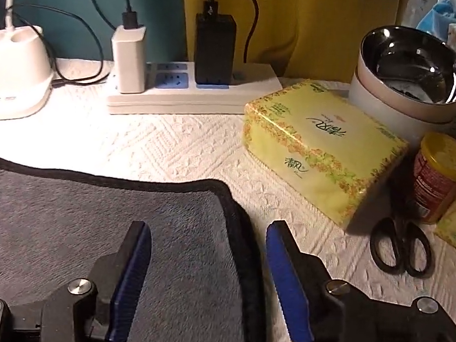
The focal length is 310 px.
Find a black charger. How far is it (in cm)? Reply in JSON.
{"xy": [215, 51], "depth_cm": 29.2}
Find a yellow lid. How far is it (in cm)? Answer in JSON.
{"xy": [448, 154], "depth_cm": 20.1}
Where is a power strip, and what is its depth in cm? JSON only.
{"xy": [182, 94], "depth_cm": 30.5}
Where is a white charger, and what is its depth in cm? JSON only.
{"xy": [128, 59], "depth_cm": 27.3}
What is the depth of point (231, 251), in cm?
18.6
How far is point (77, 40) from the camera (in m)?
0.345
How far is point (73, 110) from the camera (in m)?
0.309
